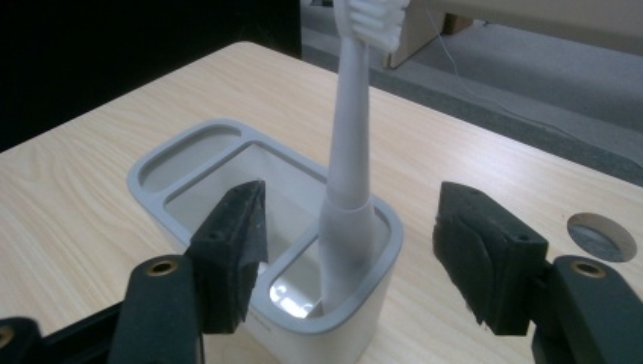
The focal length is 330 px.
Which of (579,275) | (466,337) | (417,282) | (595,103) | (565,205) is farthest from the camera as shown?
(595,103)

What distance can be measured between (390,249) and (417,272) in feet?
0.423

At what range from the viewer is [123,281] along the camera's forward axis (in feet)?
0.856

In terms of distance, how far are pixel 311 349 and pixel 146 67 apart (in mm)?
1001

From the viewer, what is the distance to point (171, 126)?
1.301ft

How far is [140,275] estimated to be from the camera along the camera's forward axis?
62mm

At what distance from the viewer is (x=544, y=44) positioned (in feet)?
6.154

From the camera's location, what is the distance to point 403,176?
0.330 meters

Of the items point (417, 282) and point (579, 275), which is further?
point (417, 282)

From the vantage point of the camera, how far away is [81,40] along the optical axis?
760mm

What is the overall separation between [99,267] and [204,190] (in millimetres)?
152

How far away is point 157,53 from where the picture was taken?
0.933 meters

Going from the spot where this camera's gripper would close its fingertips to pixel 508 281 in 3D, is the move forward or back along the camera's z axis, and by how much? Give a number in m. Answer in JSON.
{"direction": "back", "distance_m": 0.043}

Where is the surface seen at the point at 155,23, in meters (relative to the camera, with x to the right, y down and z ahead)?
(-0.452, -0.432, 0.894)

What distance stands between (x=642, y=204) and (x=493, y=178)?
12.6 centimetres

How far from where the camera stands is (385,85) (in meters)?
1.649

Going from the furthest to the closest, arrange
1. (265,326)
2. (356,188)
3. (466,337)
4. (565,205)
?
(565,205) > (466,337) > (265,326) > (356,188)

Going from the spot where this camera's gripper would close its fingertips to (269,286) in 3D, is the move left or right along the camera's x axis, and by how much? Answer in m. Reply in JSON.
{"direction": "left", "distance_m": 0.030}

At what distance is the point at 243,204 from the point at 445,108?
5.160ft

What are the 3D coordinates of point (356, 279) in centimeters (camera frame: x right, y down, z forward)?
(1.5, 4.2, 14.1)

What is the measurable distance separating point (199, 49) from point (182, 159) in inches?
39.18

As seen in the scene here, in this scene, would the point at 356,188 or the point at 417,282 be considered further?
the point at 417,282

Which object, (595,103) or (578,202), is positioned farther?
(595,103)

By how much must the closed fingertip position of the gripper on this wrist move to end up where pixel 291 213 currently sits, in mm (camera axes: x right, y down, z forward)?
(-29, 15, 117)

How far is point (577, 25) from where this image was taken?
118.0 cm

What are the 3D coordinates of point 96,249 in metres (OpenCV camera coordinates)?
(-0.193, 0.058, 0.282)

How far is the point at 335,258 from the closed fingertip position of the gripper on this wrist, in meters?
0.034
